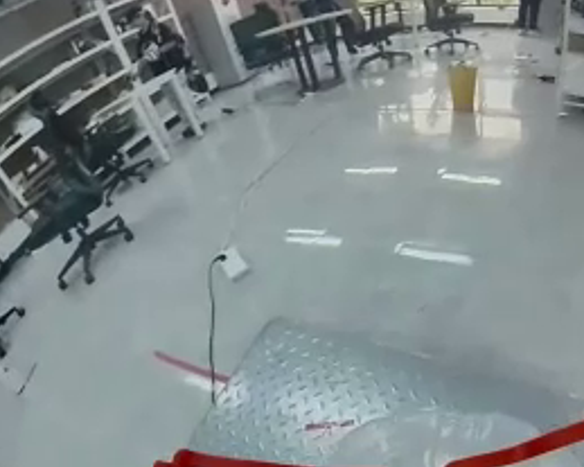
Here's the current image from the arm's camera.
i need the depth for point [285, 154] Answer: approximately 2.72 metres
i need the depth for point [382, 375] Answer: approximately 0.75 metres
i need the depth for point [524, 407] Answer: approximately 0.54 metres
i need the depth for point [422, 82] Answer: approximately 3.38 metres
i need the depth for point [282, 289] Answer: approximately 1.46 metres
